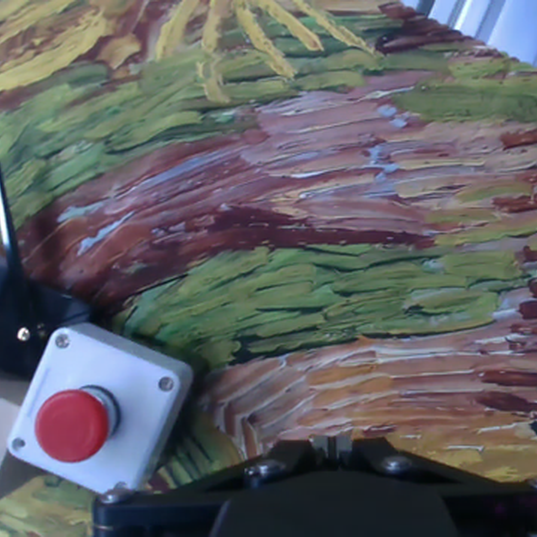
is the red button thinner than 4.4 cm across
yes

